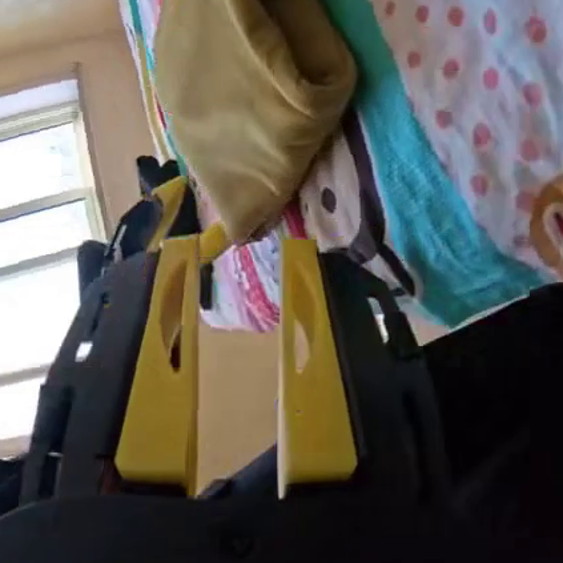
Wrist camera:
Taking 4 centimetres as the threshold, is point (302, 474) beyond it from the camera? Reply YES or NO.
YES
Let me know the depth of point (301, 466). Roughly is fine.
~6 centimetres
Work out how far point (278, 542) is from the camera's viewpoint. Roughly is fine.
~5 centimetres
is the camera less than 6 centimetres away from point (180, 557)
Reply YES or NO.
YES
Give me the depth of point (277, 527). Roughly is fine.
~5 centimetres
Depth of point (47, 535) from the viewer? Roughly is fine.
~4 centimetres
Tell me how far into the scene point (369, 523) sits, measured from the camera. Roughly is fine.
~5 centimetres
